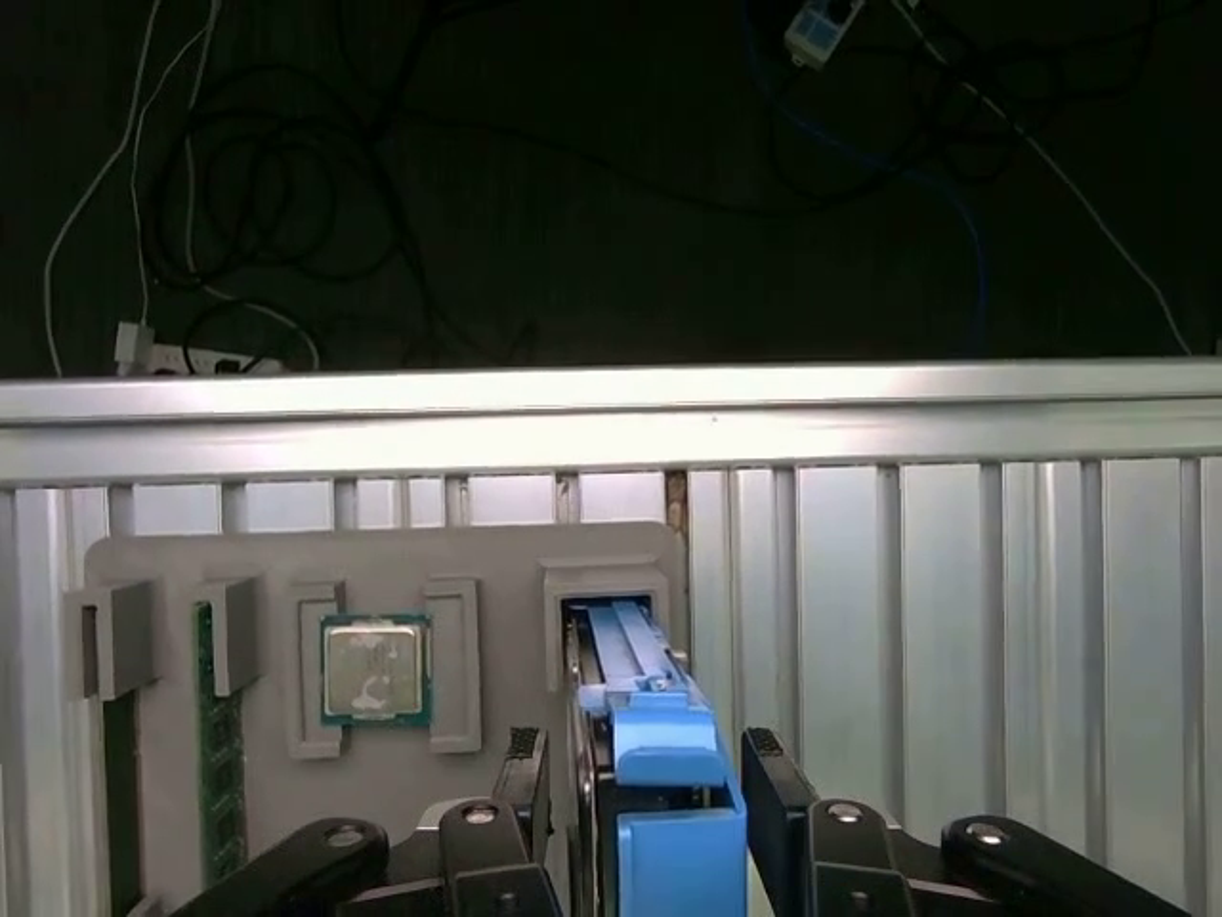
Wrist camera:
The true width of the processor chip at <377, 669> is three centimetres.
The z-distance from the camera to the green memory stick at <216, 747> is twenty-four centimetres.
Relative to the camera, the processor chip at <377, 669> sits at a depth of twenty-five centimetres.
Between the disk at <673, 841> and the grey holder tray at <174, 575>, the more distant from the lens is the grey holder tray.
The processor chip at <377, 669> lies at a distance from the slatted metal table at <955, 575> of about twenty-one centimetres.
